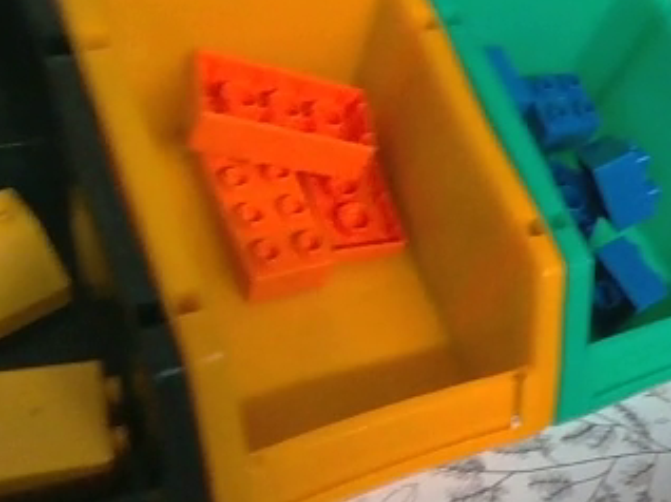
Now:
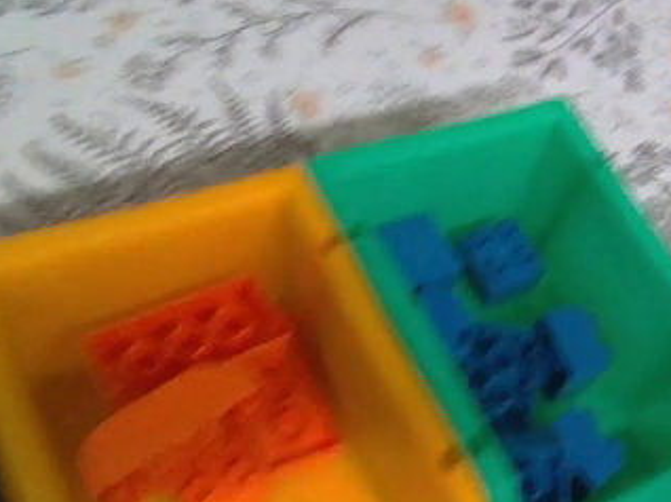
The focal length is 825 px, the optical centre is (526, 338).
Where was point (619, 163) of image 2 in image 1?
hidden
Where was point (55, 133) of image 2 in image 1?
out of view
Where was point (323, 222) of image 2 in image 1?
[420, 7]
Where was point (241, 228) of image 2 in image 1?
[338, 5]
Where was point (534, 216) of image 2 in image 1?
[594, 74]
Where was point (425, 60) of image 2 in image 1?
out of view
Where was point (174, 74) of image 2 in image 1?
out of view
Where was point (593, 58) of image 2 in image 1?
out of view
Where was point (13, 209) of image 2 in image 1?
out of view
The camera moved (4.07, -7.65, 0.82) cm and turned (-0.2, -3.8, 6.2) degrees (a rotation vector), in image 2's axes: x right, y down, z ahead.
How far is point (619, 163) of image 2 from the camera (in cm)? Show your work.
Same point in image 1: hidden, so can't triangulate
Depth ~ 45.5 cm
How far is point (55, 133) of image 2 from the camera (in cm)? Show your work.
Same point in image 1: out of view, so can't triangulate
Depth ~ 36.3 cm
